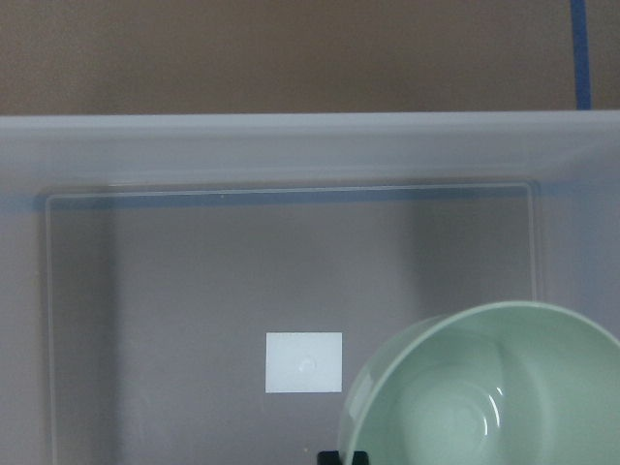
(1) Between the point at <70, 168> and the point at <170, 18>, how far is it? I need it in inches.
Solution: 4 in
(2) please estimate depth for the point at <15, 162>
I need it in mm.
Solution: 215 mm
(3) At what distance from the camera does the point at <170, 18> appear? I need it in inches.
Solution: 11 in
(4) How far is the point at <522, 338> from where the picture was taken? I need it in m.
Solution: 0.20 m
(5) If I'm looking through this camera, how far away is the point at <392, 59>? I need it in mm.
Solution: 279 mm
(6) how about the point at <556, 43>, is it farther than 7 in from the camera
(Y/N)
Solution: Y
